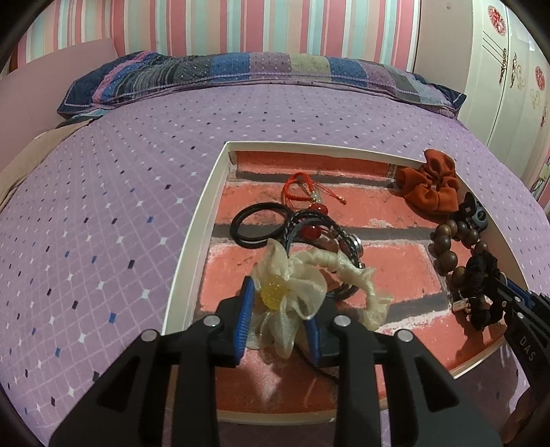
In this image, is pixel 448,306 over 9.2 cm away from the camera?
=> Yes
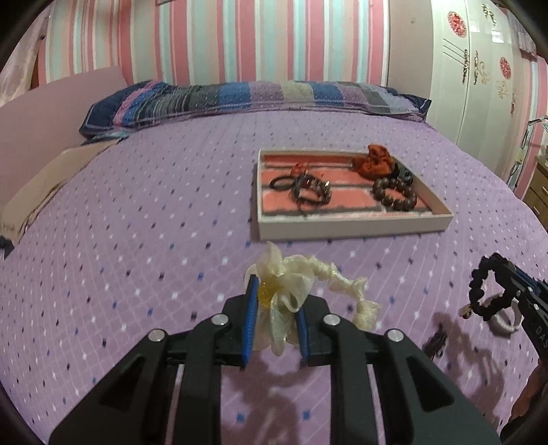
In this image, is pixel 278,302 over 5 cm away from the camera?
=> Yes
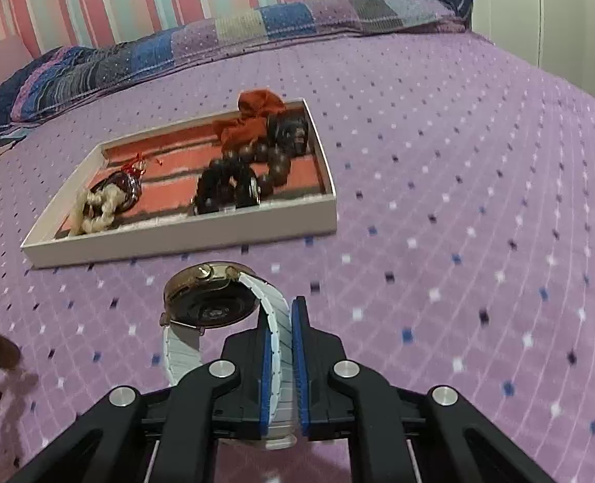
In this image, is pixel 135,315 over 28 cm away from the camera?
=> No
